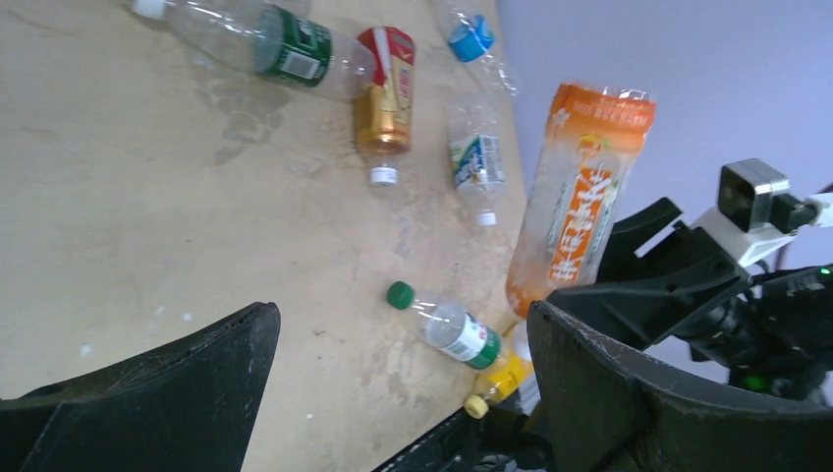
Looking at the image, the green label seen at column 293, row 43 is positioned relative to the orange bottle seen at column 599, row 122 in this vertical direction: up.
Which way the orange bottle moves to reach the green cap seen at column 400, row 292, left or right in the image: left.
In distance from the camera, the orange bottle compared with the green label is closer.
Horizontally in the image, the orange bottle is, relative to the green label, to the right.
The vertical direction in the picture that takes the green label to the green cap seen at column 400, row 292 is down.
the depth move for the green cap seen at column 400, row 292 to reach the orange bottle, relative to the camera, is closer
